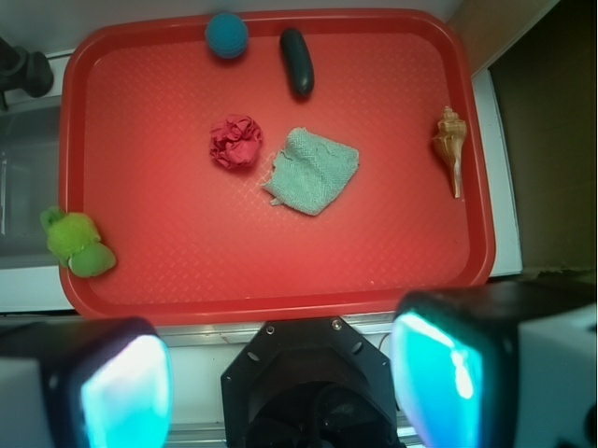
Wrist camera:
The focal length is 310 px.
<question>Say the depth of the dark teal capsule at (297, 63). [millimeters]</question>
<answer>298 mm</answer>
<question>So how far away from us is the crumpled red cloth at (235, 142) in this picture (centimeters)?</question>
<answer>29 cm</answer>
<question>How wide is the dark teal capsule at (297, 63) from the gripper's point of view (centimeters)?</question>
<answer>3 cm</answer>
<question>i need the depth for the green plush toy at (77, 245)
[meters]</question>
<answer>0.27 m</answer>
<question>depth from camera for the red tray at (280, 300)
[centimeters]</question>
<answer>29 cm</answer>
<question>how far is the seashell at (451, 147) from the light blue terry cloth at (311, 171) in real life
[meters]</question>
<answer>0.14 m</answer>
